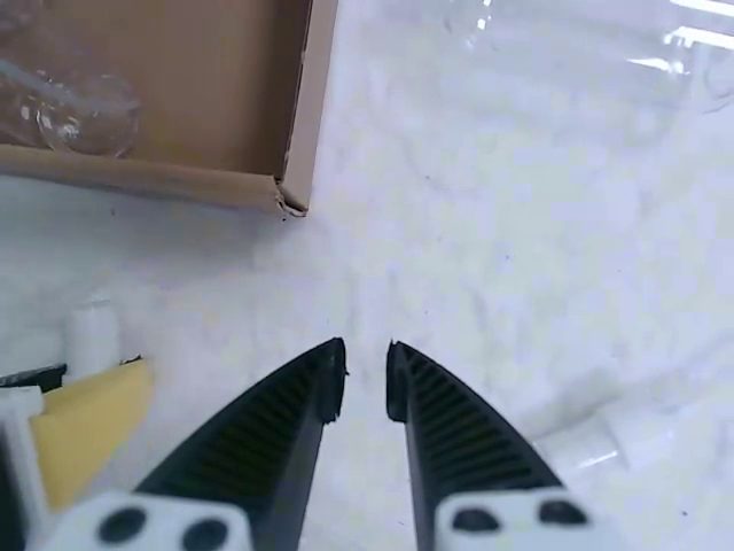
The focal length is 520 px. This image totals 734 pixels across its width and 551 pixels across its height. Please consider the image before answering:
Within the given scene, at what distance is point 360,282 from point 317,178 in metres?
0.04

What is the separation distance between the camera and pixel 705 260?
0.624ft

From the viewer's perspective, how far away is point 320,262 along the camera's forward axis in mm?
194

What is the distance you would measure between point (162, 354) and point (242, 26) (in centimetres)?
12.7

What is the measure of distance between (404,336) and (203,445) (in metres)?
0.11

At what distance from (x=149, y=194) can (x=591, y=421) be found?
185mm

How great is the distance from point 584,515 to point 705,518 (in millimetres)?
158

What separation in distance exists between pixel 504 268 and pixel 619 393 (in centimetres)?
6.3

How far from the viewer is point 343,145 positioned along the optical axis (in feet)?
0.63

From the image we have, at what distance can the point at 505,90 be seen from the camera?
0.628 ft

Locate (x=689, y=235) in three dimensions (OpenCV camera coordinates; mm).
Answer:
(114, -15, 190)

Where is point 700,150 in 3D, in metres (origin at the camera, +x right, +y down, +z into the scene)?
(0.118, -0.046, 0.190)

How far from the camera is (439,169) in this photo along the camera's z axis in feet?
0.63

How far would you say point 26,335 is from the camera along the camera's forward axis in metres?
0.20

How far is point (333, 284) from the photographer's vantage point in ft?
0.64

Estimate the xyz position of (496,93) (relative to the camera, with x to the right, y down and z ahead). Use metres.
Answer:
(0.044, -0.067, 0.192)

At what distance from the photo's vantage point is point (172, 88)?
7.71 inches

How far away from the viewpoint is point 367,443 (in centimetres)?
19.4
